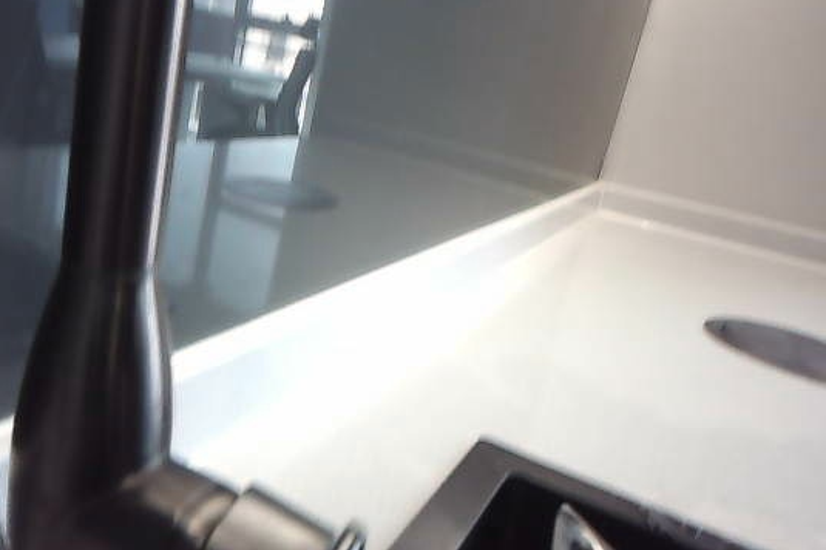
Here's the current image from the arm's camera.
Is the faucet on the gripper's right or left side? Left.
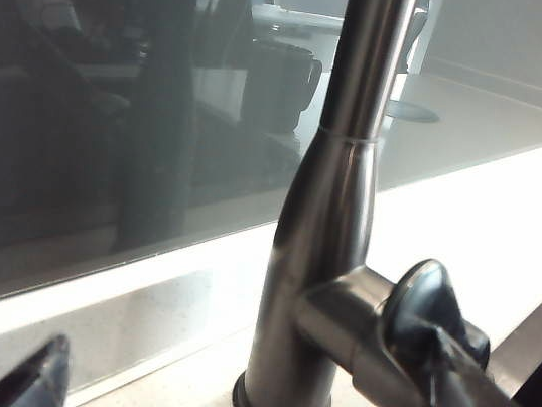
Is the faucet at pixel (330,313) on the gripper's right or left side? Right.
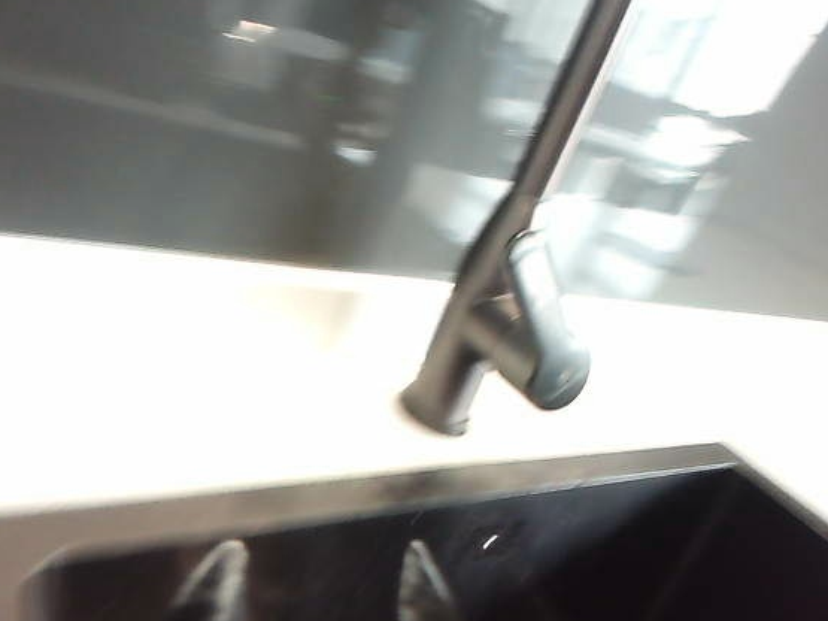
Is the faucet on the gripper's right or left side? Right.
